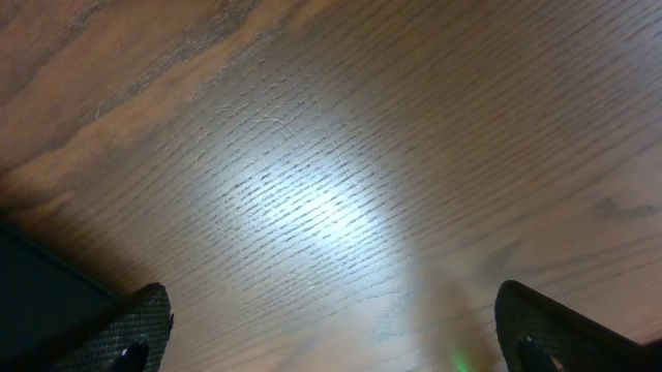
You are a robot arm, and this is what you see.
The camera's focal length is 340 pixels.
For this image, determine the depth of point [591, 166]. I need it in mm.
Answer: Point [591, 166] sits about 189 millimetres away.
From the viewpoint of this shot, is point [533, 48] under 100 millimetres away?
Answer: no
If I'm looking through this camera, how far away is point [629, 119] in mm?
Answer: That's 175 millimetres.
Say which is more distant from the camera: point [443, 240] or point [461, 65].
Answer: Point [443, 240], by depth.
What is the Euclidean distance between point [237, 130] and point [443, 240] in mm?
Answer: Approximately 139 millimetres.
